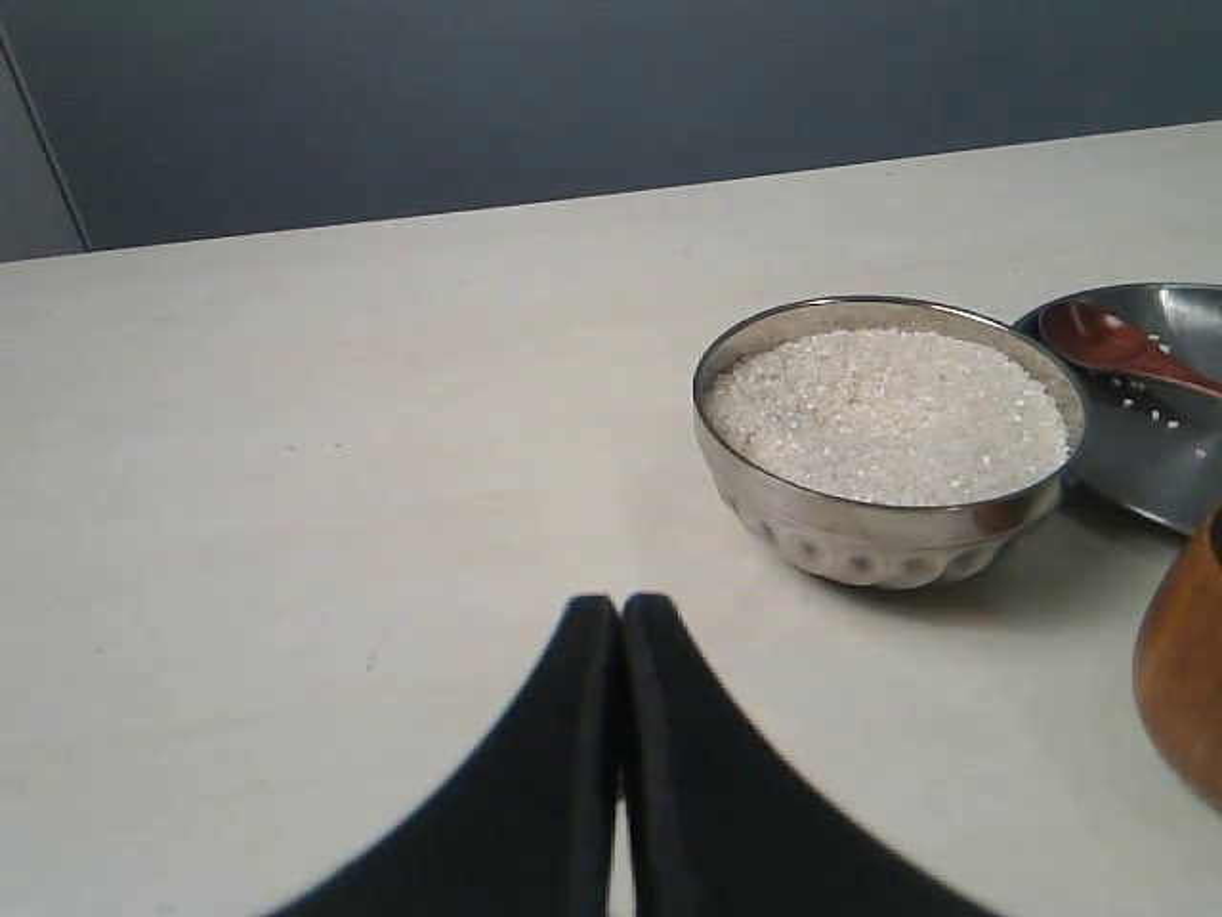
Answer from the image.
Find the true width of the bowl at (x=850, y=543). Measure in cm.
It's about 12.5 cm across.
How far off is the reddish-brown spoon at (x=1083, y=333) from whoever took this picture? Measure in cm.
The camera is 45.0 cm from the reddish-brown spoon at (x=1083, y=333).
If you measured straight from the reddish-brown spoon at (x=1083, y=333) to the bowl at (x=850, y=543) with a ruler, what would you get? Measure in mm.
231 mm or so.
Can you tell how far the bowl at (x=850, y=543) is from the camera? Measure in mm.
Roughly 293 mm from the viewpoint.
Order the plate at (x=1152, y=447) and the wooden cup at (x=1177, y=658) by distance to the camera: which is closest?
The wooden cup.
